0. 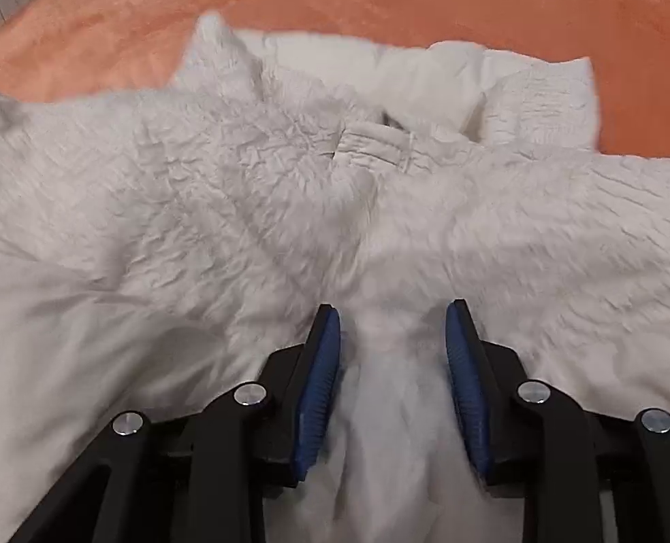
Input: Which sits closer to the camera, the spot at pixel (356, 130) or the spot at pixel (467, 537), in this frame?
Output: the spot at pixel (467, 537)
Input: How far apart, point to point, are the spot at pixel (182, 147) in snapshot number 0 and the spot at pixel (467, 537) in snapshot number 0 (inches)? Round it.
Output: 6 inches
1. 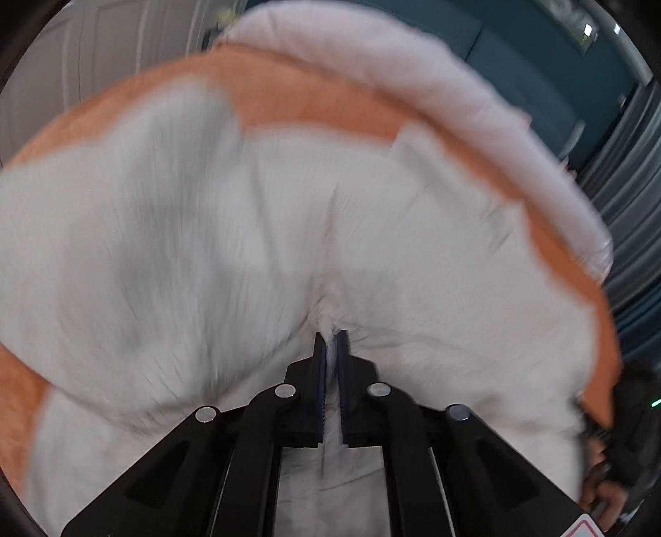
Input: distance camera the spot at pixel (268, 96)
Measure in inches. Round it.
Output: 12 inches
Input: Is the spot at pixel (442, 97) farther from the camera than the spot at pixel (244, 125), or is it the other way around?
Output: the spot at pixel (442, 97)
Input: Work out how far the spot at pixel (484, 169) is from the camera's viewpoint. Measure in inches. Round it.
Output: 20 inches
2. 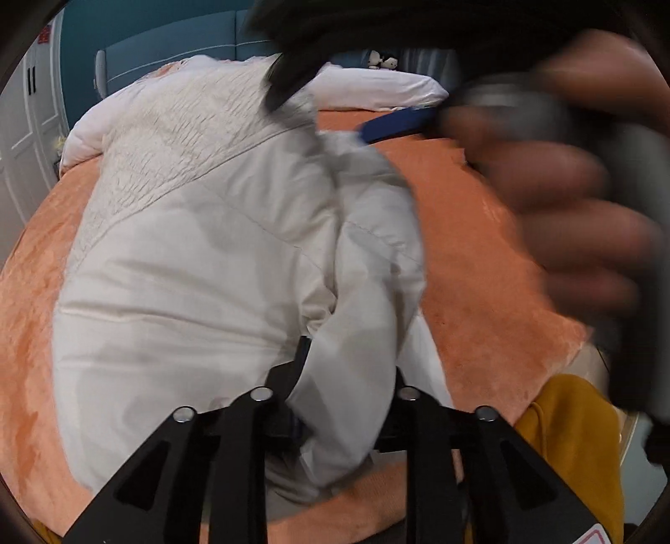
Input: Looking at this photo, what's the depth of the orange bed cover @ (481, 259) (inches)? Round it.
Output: 12 inches
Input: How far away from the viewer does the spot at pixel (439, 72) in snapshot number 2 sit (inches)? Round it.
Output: 50 inches
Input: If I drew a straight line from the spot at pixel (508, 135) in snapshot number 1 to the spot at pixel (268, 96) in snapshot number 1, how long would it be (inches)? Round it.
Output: 22 inches
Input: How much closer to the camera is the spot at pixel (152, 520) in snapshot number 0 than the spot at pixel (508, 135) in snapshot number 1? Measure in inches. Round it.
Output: 16 inches
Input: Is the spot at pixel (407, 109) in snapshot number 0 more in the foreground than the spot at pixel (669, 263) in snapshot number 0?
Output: no
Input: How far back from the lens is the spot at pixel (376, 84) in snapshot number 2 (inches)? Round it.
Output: 31 inches
